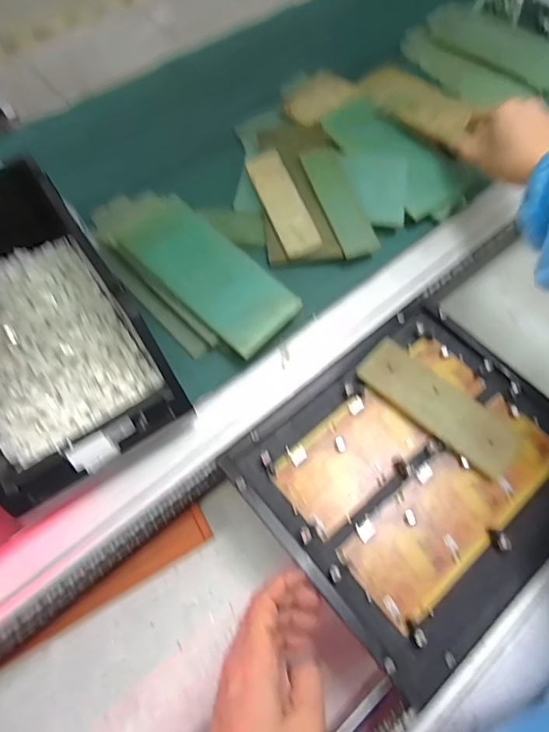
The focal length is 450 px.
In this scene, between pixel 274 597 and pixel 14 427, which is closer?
pixel 274 597

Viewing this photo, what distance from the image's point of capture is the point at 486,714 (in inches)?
12.26

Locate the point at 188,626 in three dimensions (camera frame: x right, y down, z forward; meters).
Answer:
(-0.083, 0.252, 0.439)

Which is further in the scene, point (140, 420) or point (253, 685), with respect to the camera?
point (140, 420)

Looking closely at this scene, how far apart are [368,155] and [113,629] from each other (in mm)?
577

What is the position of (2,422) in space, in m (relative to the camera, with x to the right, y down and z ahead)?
(-0.221, 0.046, 0.369)

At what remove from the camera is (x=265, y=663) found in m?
0.286

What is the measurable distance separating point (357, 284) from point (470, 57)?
421mm

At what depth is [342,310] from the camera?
46.8 centimetres

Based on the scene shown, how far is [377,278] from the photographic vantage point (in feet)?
1.596

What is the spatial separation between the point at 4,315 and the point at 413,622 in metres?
0.422

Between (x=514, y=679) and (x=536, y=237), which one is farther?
(x=536, y=237)

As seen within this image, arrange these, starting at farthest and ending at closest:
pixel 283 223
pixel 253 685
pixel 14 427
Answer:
pixel 283 223 > pixel 14 427 > pixel 253 685

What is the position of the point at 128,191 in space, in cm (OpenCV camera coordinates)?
(-23.4, -28.0, 72.8)

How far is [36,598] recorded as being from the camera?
35.5cm

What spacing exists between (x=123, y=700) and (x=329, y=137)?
2.045 ft

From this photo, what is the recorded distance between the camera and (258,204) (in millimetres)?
515

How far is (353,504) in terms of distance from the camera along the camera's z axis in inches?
15.14

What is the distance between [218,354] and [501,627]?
324 millimetres

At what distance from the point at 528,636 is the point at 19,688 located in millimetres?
436

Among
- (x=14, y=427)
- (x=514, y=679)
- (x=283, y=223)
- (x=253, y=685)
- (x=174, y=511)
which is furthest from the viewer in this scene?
(x=283, y=223)

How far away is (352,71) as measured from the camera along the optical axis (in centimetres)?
72.5

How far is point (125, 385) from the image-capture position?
0.389 metres
